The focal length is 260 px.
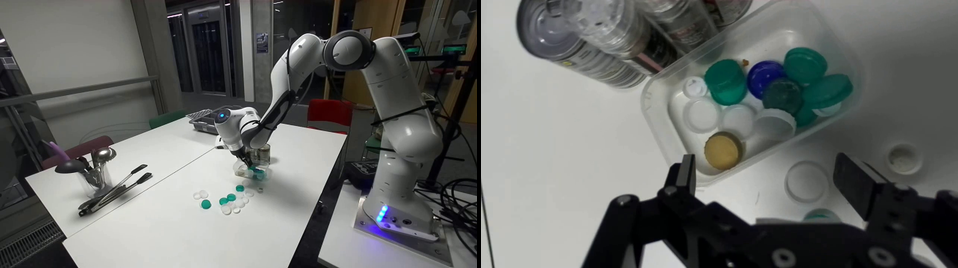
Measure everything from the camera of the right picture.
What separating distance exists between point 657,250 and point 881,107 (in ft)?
0.893

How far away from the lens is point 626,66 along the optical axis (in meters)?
0.258

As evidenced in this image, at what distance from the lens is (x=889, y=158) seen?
23.5 centimetres

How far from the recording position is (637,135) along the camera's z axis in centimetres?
29.9

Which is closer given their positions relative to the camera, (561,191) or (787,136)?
(787,136)

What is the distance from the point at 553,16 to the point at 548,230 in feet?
0.831

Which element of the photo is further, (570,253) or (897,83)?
(570,253)

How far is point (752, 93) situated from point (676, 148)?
0.326 ft

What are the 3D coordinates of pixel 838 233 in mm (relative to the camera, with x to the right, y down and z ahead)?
(40, 32, 83)

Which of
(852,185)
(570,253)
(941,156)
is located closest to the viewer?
(852,185)

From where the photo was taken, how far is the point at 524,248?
32.5 centimetres

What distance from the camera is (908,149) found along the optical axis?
0.231 m

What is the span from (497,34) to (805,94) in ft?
1.398

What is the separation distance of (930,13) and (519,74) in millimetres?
480

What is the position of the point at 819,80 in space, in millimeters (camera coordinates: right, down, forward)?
(94, -49, 231)

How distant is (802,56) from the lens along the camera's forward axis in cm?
24.3

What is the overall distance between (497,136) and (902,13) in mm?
502

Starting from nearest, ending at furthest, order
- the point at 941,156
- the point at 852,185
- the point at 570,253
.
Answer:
the point at 852,185 < the point at 941,156 < the point at 570,253

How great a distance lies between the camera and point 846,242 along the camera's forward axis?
7.9 cm

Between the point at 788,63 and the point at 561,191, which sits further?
the point at 561,191

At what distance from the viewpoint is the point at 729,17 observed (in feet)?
0.882

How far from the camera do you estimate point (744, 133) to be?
26.6cm

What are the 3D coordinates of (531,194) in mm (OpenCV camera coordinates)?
(-237, 78, 328)
